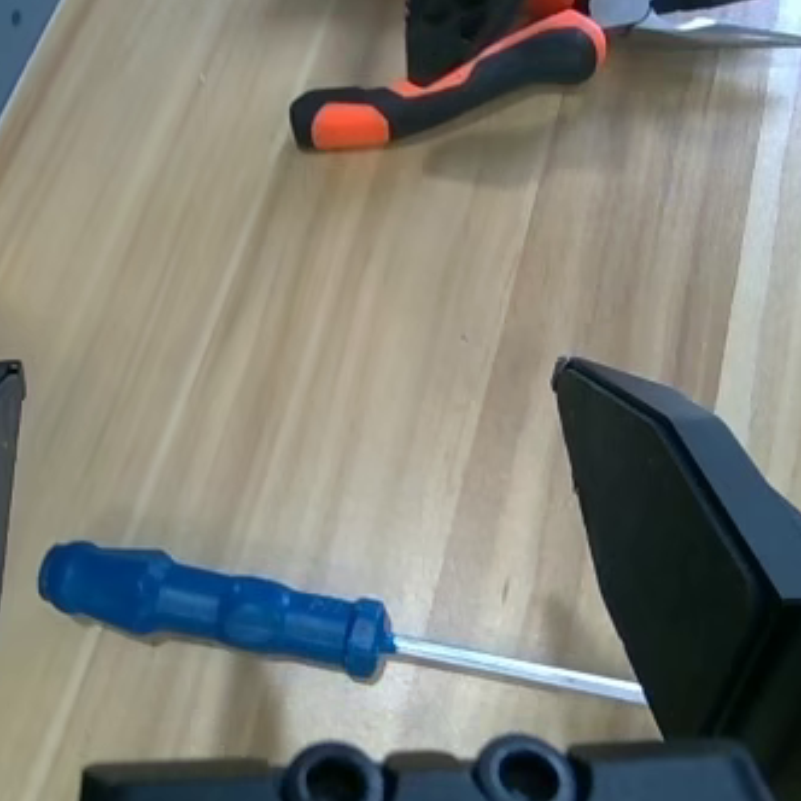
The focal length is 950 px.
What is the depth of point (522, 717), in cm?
22.9
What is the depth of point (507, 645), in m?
0.235
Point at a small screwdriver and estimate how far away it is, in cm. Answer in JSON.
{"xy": [218, 604], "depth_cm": 23.6}
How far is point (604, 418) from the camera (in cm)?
11.7
